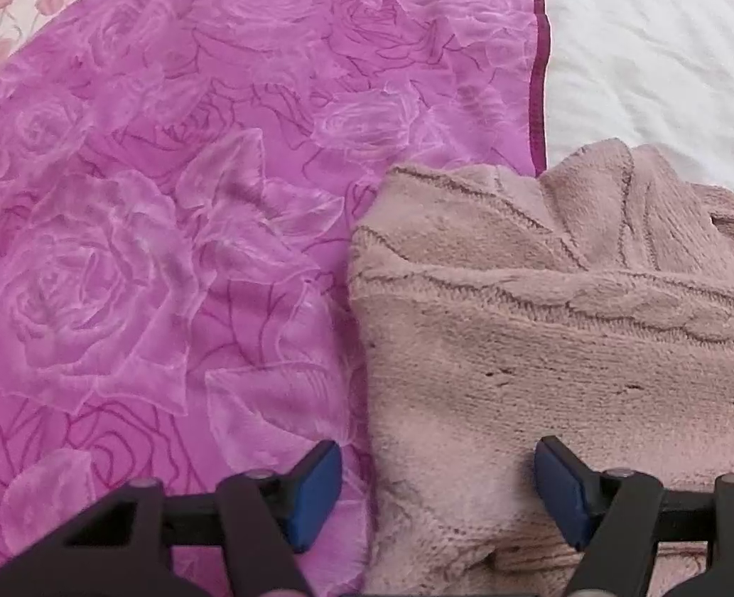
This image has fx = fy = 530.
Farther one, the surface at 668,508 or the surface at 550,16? The surface at 550,16
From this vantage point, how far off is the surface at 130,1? About 13.5 inches
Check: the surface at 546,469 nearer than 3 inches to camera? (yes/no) No
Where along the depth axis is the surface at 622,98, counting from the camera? About 11.9 inches
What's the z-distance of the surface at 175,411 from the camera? About 6.7 inches
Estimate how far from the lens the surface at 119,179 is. About 9.1 inches
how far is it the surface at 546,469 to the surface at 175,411 About 4.8 inches
